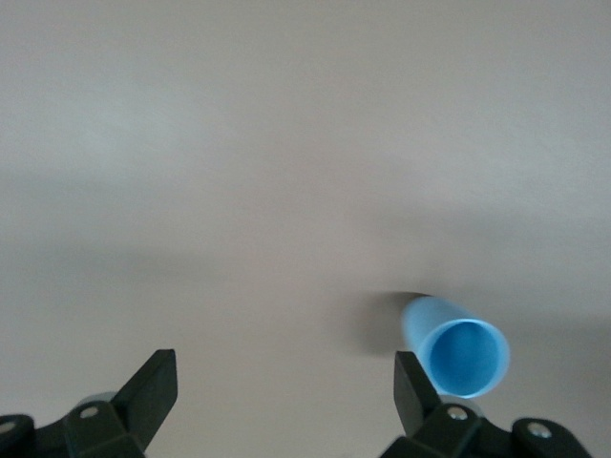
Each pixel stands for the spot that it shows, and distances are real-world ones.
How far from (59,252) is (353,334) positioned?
347 millimetres

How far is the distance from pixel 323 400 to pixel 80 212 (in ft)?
1.160

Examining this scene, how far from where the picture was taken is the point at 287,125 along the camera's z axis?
39.5 centimetres

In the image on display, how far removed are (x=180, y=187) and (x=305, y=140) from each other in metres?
0.145

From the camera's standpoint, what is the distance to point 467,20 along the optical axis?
380 mm

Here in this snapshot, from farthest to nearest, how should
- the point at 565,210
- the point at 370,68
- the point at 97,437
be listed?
the point at 565,210
the point at 370,68
the point at 97,437

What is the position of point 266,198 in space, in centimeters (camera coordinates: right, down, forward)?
(-4.6, -3.8, 40.7)

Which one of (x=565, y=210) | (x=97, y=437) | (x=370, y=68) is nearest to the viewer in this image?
(x=97, y=437)

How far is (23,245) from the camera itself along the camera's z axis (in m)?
0.411

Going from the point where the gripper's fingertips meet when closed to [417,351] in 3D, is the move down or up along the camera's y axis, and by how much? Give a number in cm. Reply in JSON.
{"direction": "down", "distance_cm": 5.2}

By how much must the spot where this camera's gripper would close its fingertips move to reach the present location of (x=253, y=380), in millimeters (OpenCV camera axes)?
(-55, 113, 275)

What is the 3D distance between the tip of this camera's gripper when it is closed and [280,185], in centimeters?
26.7

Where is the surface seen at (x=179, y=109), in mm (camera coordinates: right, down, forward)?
(-137, -132, 391)

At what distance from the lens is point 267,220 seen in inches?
16.16

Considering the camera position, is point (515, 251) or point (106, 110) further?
point (515, 251)

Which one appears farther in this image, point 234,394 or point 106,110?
point 234,394

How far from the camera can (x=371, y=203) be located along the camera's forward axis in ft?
1.341

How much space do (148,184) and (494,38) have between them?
399 millimetres

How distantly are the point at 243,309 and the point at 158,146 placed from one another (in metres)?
0.203

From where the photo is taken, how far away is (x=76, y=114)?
39.0cm

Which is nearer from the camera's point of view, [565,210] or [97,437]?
[97,437]

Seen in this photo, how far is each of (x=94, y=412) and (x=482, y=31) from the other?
1.482 ft

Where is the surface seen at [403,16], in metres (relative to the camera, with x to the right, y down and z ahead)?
(0.098, -0.224, 0.379)

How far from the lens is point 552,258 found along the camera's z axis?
420 mm

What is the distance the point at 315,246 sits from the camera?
41.6cm

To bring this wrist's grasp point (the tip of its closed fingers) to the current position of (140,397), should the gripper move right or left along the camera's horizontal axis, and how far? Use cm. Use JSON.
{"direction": "left", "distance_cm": 4.4}

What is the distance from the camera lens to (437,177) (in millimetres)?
405
